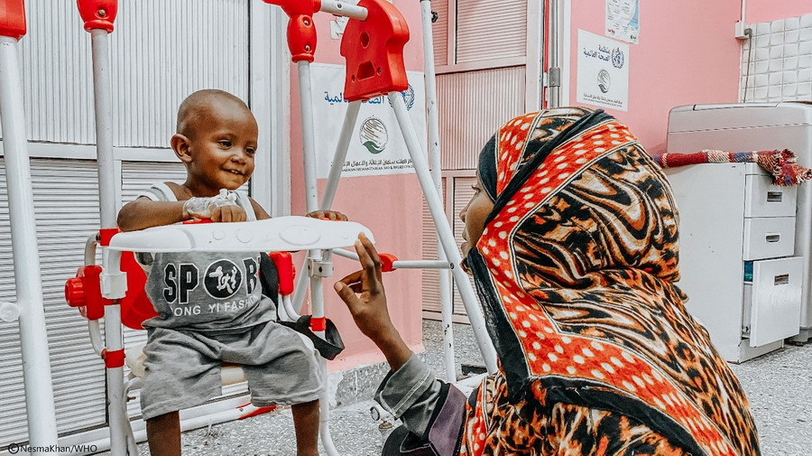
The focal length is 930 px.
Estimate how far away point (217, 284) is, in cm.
143.2
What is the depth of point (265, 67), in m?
1.90
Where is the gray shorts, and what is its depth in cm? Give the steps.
Pixel: (204, 358)
Edge pixels: (146, 372), (316, 363)
Size in the image = sqrt((316 - 146)^2 + (372 - 363)^2) = 170 px
Physical size: about 25.2 cm
Depth = focal length * physical size / size in the image = 930 * 25.2 / 170 = 137.9 cm
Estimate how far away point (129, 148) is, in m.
1.71
